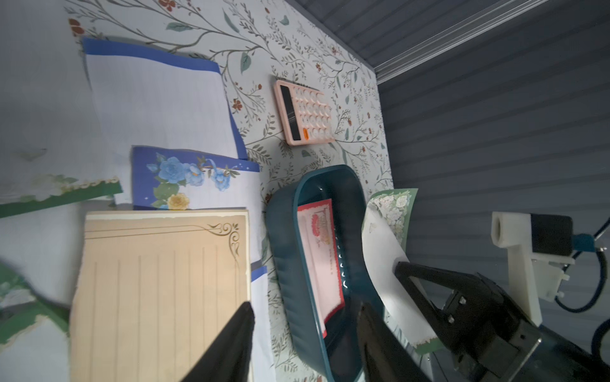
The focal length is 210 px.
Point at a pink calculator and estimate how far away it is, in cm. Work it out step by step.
Position in the image: (303, 108)
Opposite edges: (301, 85), (308, 143)
Size in pixels = sqrt((308 - 301)**2 + (143 - 85)**2) = 58 px
True size ~ 8.7 cm
Depth = focal length * true size / size in pixels = 210 * 8.7 / 58 = 31.5 cm
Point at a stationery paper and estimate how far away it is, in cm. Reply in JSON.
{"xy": [164, 285], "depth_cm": 17.6}
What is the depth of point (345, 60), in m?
0.497
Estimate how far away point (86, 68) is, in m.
0.160
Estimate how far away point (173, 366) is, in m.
0.172
